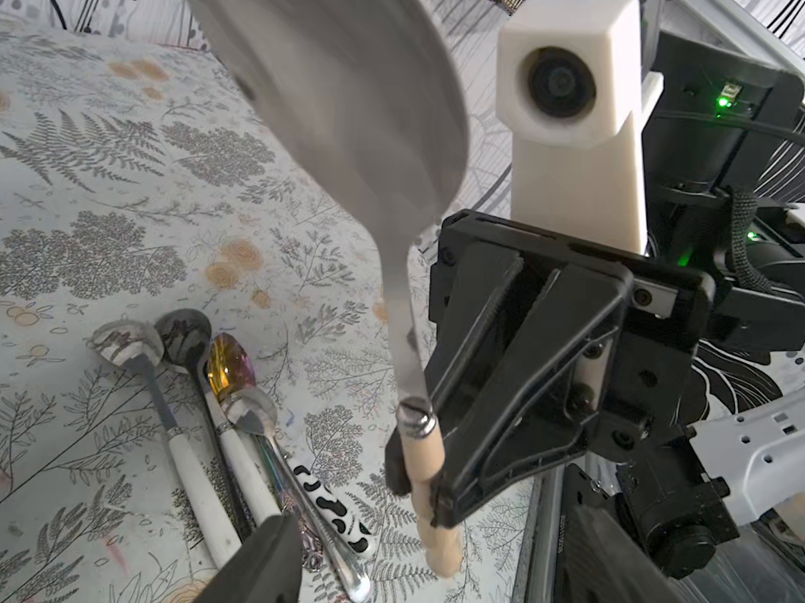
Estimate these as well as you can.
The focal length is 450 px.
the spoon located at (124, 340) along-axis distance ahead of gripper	7.7 inches.
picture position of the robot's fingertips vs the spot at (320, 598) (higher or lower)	Higher.
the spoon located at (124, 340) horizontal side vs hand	Left.
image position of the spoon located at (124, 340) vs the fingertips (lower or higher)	Higher.
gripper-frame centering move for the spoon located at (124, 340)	8.3 inches left, then 3.5 inches down.
